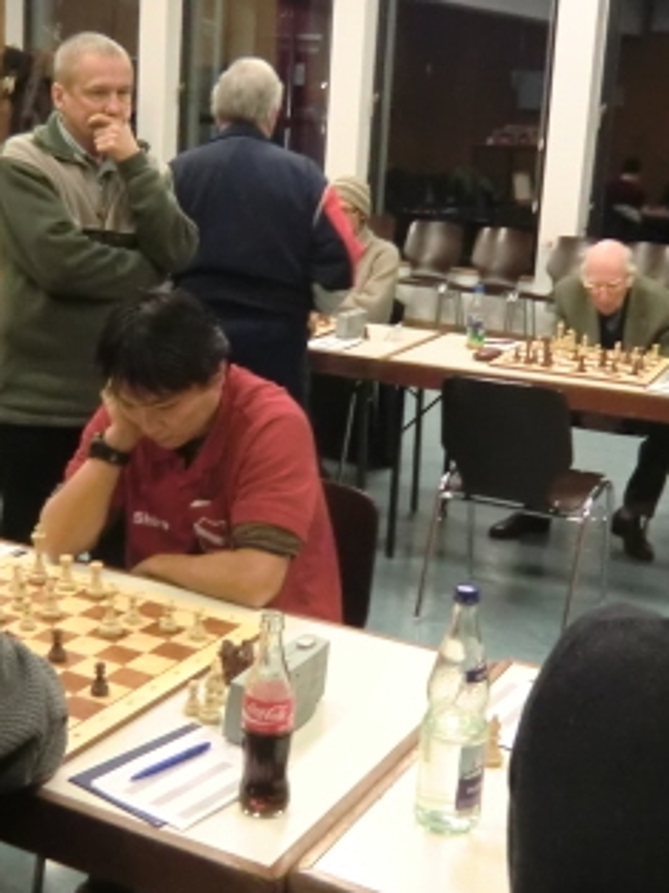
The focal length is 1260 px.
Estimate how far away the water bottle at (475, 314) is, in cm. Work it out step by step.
Endpoints: (474, 289), (476, 349)
Real size ≈ 23.1 cm
Size in pixels = √((476 − 474)² + (349 − 289)²) = 60 px
Depth = focal length × real size / size in pixels = 1260 × 23.1 / 60 = 485.1 cm
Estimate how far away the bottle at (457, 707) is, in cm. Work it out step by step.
Endpoints: (473, 585), (443, 833)
Real size ≈ 28.5 cm
Size in pixels = √((473 − 443)² + (833 − 585)²) = 250 px
Depth = focal length × real size / size in pixels = 1260 × 28.5 / 250 = 143.6 cm
